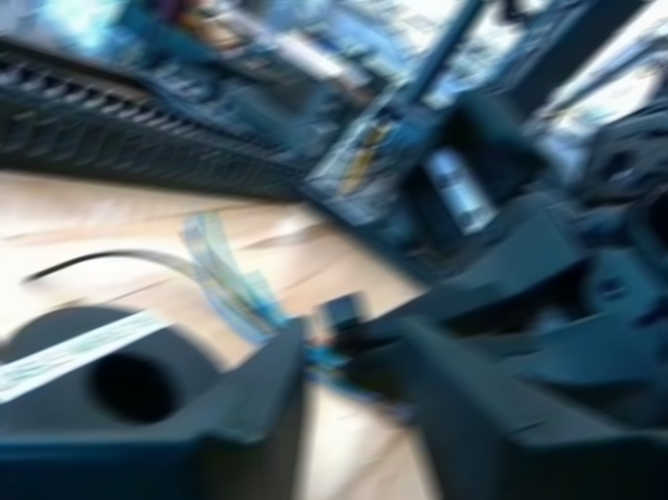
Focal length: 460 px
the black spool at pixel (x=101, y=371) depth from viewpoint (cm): 12.6
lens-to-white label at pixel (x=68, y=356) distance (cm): 12.0
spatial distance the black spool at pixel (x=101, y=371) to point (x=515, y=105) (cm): 42.0
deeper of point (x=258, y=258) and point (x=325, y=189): point (x=325, y=189)
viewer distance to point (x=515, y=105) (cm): 43.2
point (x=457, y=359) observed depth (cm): 8.1
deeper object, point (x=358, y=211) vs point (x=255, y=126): point (x=255, y=126)
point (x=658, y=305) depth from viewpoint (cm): 14.6
